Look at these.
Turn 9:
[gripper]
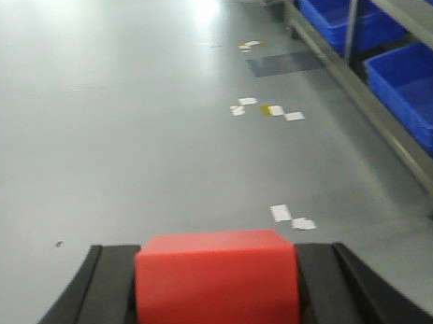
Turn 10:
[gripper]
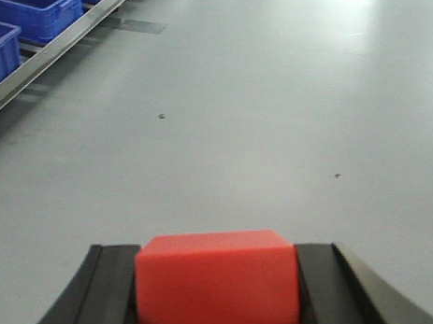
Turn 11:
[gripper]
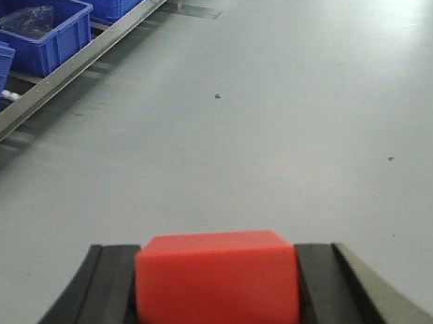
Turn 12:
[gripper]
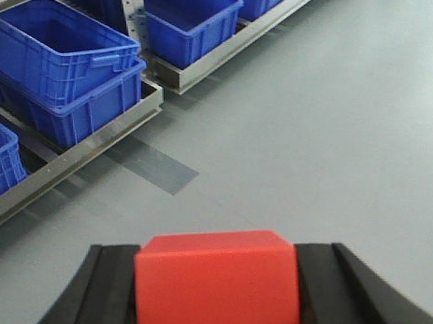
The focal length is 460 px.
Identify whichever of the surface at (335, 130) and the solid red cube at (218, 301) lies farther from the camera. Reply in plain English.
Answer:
The surface at (335, 130) is deeper.
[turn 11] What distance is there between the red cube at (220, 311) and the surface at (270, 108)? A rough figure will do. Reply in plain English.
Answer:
Roughly 1.8 m in a straight line.
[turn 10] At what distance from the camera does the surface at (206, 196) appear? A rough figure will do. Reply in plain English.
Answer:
Estimated at 1.5 m.
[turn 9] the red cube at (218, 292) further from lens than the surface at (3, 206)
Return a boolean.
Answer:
False
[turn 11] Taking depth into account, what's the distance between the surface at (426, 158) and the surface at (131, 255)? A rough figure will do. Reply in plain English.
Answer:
About 1.7 m.
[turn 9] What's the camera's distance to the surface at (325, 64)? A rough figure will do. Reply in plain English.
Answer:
I'd say 2.0 m.
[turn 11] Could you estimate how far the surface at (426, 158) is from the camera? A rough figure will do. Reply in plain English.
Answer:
It's about 1.6 m away.
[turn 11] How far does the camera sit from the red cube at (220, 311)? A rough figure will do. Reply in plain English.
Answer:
Somewhere near 0.1 m.
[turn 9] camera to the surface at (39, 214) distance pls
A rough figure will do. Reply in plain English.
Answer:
Around 1.5 m.
